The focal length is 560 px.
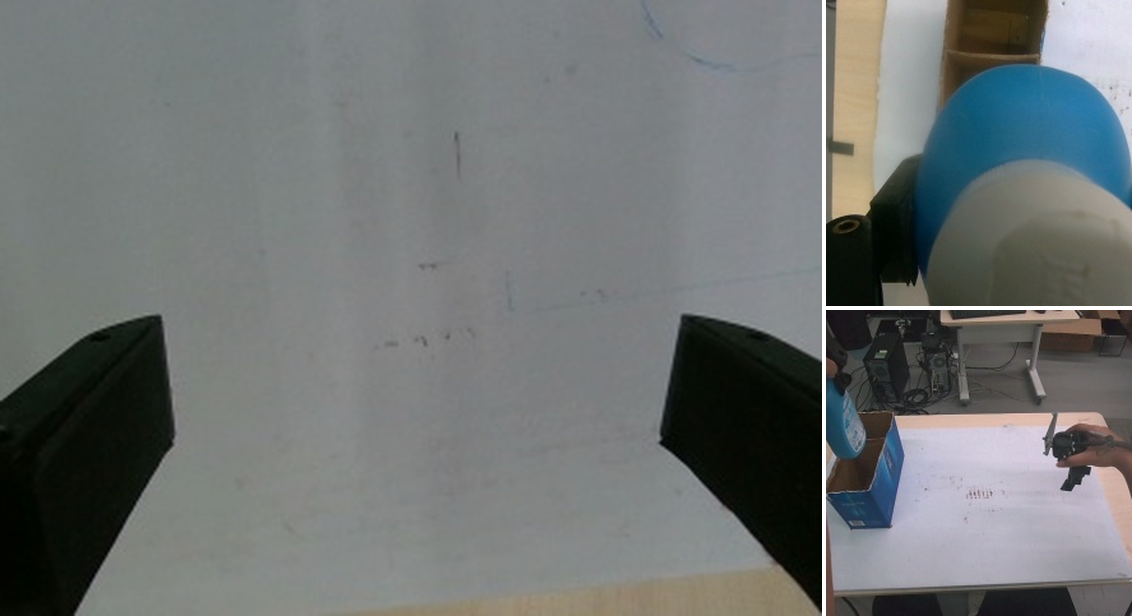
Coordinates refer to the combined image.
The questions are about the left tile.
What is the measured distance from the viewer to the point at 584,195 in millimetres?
197

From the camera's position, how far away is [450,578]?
0.232m

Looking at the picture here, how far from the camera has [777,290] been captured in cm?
21.0

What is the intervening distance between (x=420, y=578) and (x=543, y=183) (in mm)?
164

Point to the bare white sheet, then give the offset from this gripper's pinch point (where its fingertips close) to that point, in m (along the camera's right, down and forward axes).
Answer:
(373, 193), offset (-0.012, -0.046, 0.079)

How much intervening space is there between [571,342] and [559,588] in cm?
10.7

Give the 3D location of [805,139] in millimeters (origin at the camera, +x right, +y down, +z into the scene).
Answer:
(131, -56, 198)

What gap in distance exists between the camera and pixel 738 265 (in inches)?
8.15

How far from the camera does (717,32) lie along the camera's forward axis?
0.614 feet

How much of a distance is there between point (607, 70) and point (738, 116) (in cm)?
4.7

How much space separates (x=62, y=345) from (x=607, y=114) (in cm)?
21.1

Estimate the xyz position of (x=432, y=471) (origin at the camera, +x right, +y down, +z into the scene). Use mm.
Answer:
(8, 64, 219)

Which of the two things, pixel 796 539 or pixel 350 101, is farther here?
pixel 350 101

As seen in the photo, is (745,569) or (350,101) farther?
(745,569)

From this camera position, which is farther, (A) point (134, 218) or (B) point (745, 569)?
(B) point (745, 569)

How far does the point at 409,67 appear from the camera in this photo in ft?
0.600

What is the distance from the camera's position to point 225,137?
0.184 meters

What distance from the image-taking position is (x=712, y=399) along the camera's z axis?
90 millimetres
